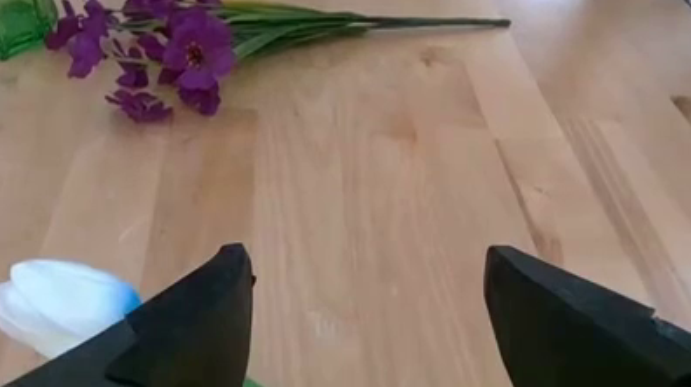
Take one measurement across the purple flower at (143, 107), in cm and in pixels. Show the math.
True span ≈ 2.9 cm
Edges: (119, 89), (159, 119)
Apparent span = √((159 - 119)² + (119 - 89)²) = 50 px
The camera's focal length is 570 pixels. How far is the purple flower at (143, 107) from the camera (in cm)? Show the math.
Distance = focal length · true span / apparent span = 570 · 2.9 / 50 = 33.1 cm
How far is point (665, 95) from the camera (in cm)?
39.3
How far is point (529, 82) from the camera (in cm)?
38.5
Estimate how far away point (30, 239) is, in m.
0.257
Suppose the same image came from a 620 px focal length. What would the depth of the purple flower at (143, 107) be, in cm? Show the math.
Distance = focal length · true span / apparent span = 620 · 2.9 / 50 = 36.0 cm
